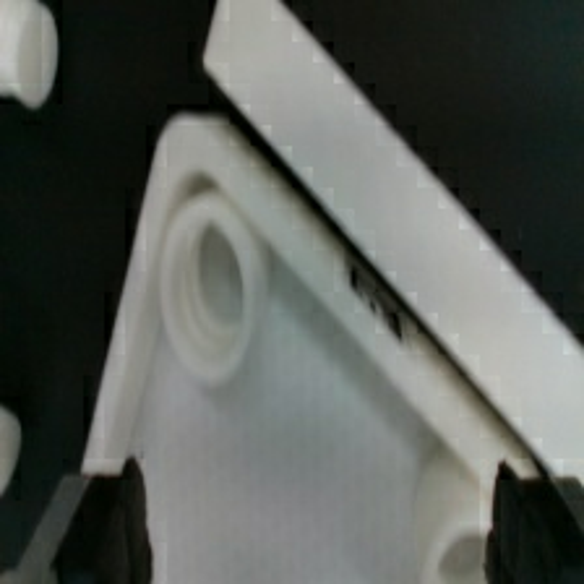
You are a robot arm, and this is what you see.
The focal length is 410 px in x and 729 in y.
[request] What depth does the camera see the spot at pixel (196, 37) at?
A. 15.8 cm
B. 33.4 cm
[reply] A.
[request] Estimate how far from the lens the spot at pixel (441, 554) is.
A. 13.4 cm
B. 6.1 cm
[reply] A.
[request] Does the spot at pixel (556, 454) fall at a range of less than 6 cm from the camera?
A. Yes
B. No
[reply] B.
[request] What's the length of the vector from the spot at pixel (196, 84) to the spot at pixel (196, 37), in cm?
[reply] 1.0 cm.
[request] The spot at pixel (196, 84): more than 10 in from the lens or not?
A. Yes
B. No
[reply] B.
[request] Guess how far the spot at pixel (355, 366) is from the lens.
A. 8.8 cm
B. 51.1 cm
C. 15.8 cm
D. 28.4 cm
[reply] C.
